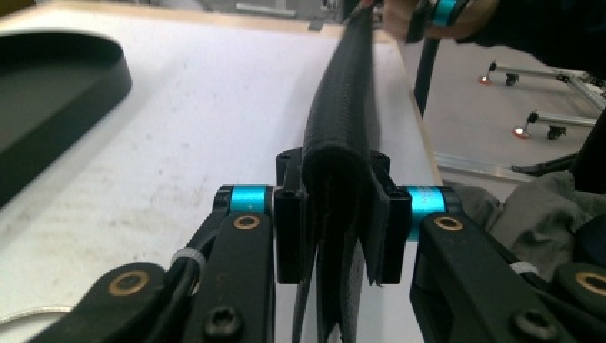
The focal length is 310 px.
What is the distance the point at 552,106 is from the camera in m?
1.872

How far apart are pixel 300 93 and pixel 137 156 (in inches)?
6.40

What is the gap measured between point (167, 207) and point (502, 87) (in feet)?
7.728

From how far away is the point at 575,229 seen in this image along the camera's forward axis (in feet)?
1.007

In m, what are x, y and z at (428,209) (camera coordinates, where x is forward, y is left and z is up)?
(0.082, -0.033, -0.010)

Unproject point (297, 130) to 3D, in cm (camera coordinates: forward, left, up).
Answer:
(26.8, 0.4, 3.5)

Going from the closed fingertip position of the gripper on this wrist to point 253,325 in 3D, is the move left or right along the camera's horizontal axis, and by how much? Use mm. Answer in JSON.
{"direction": "left", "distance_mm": 17}

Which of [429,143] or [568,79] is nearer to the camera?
[429,143]

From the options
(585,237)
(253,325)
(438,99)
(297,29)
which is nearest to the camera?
(253,325)

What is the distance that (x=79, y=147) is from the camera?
0.233 metres

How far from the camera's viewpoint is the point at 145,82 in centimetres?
31.2

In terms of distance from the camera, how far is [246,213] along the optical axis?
7.7 cm

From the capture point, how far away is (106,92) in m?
0.260

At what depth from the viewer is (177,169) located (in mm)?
223

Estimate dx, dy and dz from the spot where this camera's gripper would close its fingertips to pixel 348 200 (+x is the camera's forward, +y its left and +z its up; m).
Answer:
(-0.029, -0.003, -0.001)

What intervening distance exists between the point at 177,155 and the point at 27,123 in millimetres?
134

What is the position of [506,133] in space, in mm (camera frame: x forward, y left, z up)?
(1619, -1069, 199)

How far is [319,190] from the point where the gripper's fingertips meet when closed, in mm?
31

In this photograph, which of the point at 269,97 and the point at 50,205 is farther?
the point at 269,97

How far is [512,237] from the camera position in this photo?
1.018 feet

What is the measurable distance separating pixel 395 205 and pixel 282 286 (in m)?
0.107

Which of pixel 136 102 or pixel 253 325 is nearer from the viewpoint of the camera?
pixel 253 325

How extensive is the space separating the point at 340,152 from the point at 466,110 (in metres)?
1.956

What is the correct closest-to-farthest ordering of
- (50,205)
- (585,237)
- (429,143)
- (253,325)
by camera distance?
1. (253,325)
2. (50,205)
3. (429,143)
4. (585,237)

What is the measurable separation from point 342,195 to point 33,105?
1.045ft

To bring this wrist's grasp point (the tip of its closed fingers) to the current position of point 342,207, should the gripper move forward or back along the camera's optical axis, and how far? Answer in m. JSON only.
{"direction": "back", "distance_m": 0.029}

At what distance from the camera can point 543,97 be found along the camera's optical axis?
195.0 cm
